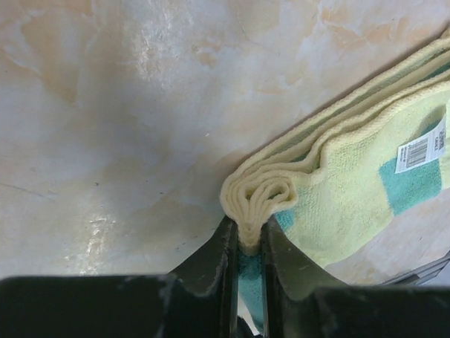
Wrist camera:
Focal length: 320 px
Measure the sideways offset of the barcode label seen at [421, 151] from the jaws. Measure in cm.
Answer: right: 10.9 centimetres
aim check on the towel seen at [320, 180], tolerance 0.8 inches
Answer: no
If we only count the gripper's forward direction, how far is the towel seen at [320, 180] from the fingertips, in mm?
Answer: 19 millimetres
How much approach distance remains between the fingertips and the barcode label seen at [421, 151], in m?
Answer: 0.062 metres
